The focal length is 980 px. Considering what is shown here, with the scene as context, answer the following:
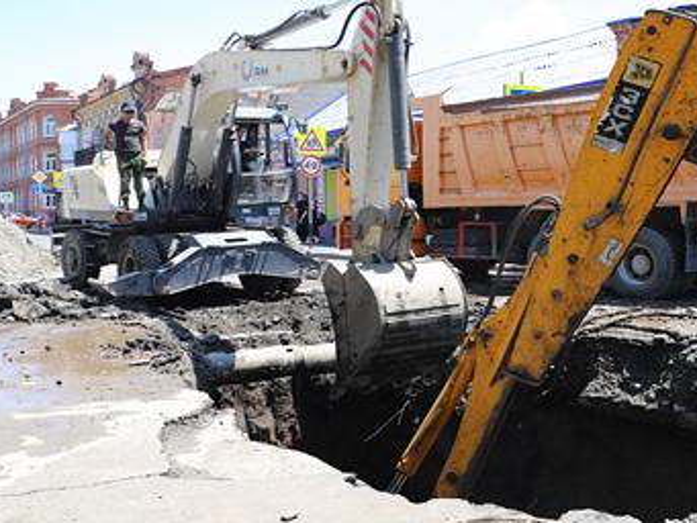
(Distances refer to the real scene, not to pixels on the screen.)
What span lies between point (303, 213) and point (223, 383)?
17.9 meters

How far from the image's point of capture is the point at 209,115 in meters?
9.94

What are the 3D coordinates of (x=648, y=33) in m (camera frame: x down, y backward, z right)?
(-1.00, -4.19, 1.31)

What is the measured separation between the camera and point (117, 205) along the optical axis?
1112 centimetres

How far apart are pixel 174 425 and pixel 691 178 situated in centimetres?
734

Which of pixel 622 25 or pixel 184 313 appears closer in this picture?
pixel 184 313

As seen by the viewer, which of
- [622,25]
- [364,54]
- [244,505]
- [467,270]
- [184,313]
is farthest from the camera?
[622,25]

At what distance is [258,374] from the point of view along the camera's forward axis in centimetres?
749

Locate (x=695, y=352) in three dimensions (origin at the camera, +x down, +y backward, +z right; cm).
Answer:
(65, -680, 247)

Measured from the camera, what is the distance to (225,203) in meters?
10.5

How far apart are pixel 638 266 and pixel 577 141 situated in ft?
5.39

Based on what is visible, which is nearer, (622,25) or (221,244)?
(221,244)

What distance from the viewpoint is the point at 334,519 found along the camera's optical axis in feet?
11.9

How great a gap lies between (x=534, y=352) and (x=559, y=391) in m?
3.22

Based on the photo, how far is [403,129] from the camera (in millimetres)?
6927

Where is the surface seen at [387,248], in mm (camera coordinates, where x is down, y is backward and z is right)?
(-91, -6703, 267)

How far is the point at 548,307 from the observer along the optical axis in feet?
14.8

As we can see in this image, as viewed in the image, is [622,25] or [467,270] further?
[622,25]

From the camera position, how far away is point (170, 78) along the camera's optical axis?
47348 mm

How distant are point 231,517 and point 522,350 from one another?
1667mm

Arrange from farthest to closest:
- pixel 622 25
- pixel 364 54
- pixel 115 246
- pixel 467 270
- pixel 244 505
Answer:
pixel 622 25, pixel 467 270, pixel 115 246, pixel 364 54, pixel 244 505

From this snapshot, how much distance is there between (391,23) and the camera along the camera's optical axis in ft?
23.0

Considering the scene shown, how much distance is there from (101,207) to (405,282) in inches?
237
